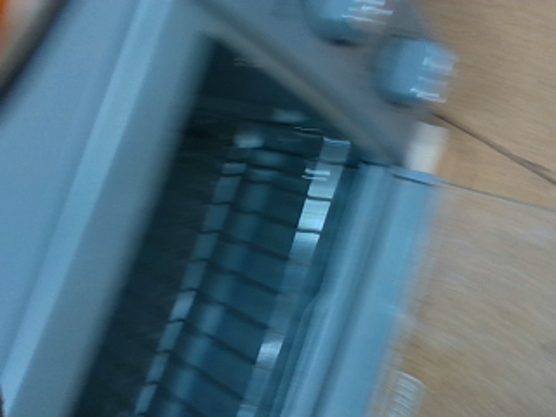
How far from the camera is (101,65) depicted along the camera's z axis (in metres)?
0.201

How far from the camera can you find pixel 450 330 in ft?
1.160

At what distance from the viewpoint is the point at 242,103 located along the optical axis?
290mm

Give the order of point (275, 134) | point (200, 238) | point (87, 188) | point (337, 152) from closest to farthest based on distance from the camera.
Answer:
1. point (87, 188)
2. point (337, 152)
3. point (275, 134)
4. point (200, 238)

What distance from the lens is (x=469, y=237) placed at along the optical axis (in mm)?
366

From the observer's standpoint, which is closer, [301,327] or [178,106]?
[178,106]

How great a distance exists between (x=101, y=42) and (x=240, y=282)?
0.653ft

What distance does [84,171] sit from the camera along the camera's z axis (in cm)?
19.3

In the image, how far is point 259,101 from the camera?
0.278 metres

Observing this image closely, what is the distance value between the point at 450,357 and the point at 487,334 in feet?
0.091

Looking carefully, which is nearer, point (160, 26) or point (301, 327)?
point (160, 26)

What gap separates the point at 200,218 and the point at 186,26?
0.634 feet

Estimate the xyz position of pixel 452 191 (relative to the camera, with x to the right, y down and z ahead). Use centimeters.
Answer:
(11.8, -1.1, 38.1)

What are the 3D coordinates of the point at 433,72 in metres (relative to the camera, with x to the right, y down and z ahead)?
(0.076, -0.070, 0.277)

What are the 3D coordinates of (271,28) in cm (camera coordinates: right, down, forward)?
(-0.6, -7.5, 22.4)

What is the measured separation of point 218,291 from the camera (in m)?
0.367

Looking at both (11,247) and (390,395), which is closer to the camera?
(11,247)

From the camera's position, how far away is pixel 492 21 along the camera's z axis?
1.329 ft

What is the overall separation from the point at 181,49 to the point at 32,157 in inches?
2.81

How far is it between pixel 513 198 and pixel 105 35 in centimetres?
27.7

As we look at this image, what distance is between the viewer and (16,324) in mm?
184

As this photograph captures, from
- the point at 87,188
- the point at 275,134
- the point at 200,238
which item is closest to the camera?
the point at 87,188

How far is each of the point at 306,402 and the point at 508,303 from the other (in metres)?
0.145
